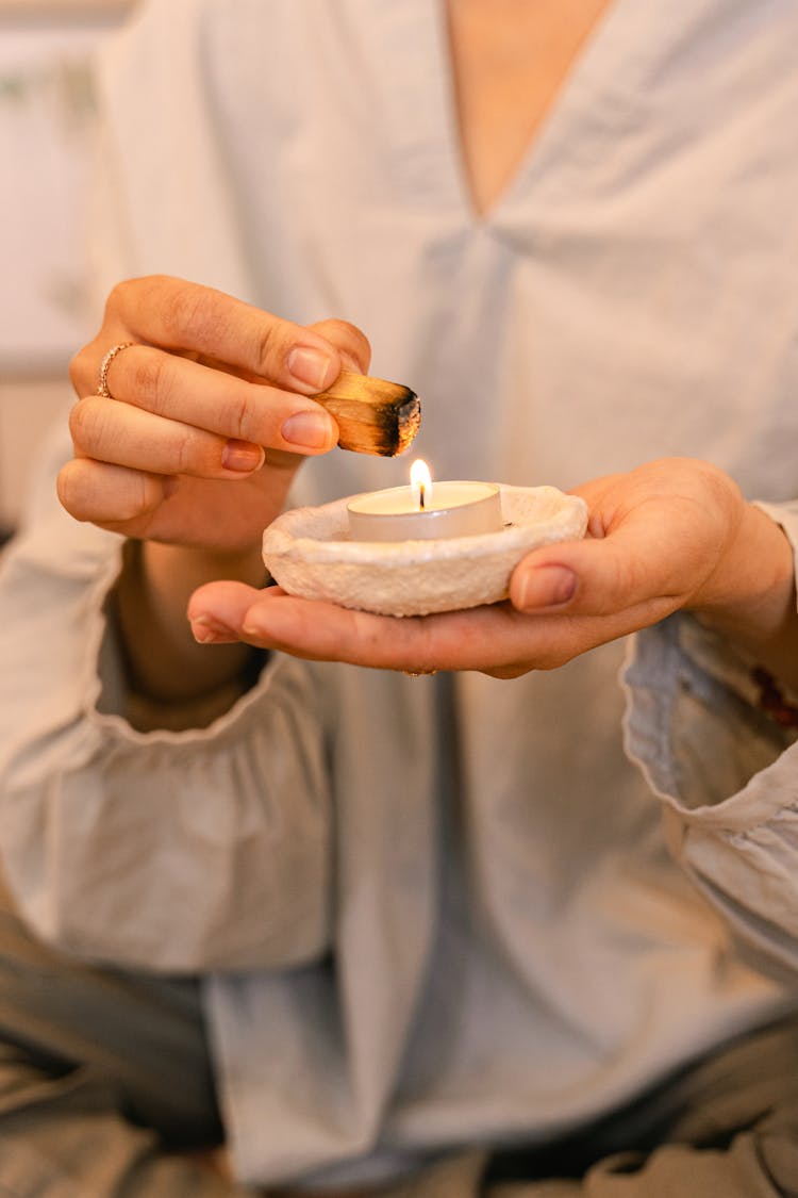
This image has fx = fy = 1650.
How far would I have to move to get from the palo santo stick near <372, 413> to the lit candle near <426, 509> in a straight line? About 28 mm.
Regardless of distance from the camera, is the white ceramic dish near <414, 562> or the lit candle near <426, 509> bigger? It'd be the white ceramic dish.
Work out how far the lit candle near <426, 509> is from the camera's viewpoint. Around 419 mm.
